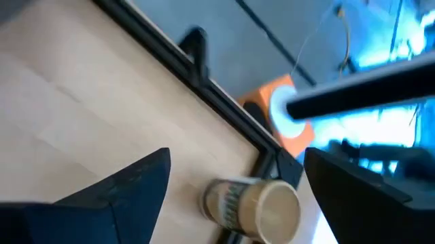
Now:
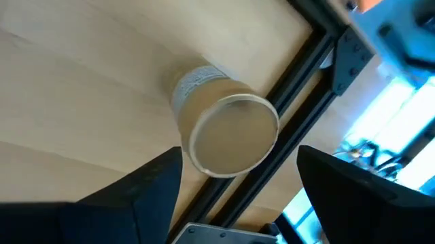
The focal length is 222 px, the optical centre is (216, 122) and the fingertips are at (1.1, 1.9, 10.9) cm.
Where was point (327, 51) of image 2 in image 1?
[272, 164]
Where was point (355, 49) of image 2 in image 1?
[291, 164]
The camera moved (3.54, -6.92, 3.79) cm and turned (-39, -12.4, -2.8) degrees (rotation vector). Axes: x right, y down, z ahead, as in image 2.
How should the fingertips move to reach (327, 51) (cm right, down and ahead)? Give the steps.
Same point in image 1: (272, 164)
Lens distortion: small
With the camera's turn undone = (272, 164) rotated by (39, 12.4, 2.8) degrees = (341, 3)
Shift in y = 3 - 51 = -48 px
Pixels from centre = 3 - 122 = -119 px
Depth = (focal length × move down - pixels from centre × move ahead) / shift = (222 × (-6.92) - (-119) × 3.79) / (-48) = (-1536.24 - (-451.01)) / (-48) = -1085.23 / (-48) = 22.6 cm
Right of the camera = (x - centre x) × depth / focal length = (327 - 216) × 22.6 / 222 = 11.3 cm
Down from the camera = (y - centre y) × depth / focal length = (51 - 122) × 22.6 / 222 = -7.2 cm
From the fingertips = (right, down, depth) - fingertips = (11.3, -7.2, 22.6) - (1.1, 1.9, 10.9) = (10.2, -9.1, 11.7) cm
Between the fingers? no
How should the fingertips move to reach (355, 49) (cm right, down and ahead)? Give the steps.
Same point in image 1: (291, 164)
Lens distortion: small
With the camera's turn undone = (291, 164) rotated by (39, 12.4, 2.8) degrees = (366, 4)
Shift in y = 4 - 49 = -45 px
Pixels from centre = 4 - 122 = -118 px
Depth = (focal length × move down - pixels from centre × move ahead) / shift = (222 × (-6.92) - (-118) × 3.79) / (-45) = (-1536.24 - (-447.22)) / (-45) = -1089.02 / (-45) = 24.2 cm
Right of the camera ≈ 15.4 cm
Down from the camera ≈ -8.1 cm
From the fingertips = (right, down, depth) - fingertips = (15.4, -8.1, 24.2) - (1.1, 1.9, 10.9) = (14.3, -10.0, 13.3) cm
Between the fingers? no
